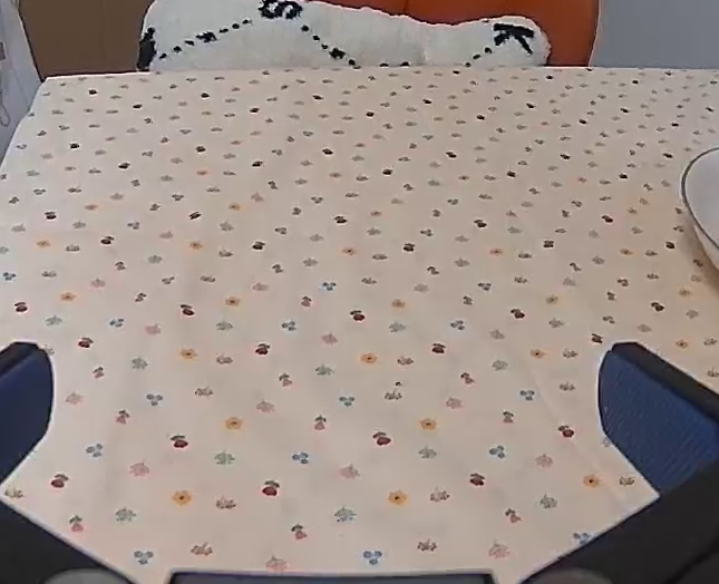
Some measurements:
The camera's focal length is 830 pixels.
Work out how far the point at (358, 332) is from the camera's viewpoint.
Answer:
42.5 cm
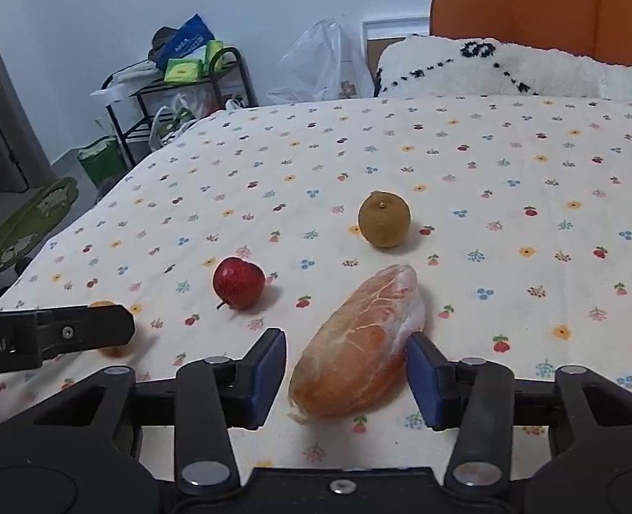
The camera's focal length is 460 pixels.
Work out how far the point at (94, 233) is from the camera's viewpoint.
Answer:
30.5 cm
